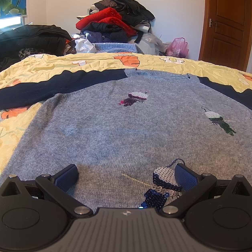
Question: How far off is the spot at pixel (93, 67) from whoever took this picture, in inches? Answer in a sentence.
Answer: From the lens, the spot at pixel (93, 67) is about 16.0 in away.

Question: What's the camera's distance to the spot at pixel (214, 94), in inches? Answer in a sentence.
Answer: The distance from the camera to the spot at pixel (214, 94) is 11.6 in.

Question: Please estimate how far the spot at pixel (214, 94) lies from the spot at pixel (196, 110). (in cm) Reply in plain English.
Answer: Straight-line distance, the spot at pixel (214, 94) to the spot at pixel (196, 110): 11.3 cm.

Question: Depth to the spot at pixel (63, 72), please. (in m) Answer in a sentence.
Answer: Seen from the camera, the spot at pixel (63, 72) lies at a depth of 0.337 m.

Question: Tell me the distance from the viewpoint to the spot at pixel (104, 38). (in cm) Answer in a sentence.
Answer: The z-distance from the camera to the spot at pixel (104, 38) is 136.9 cm.

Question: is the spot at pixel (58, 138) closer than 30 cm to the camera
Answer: yes

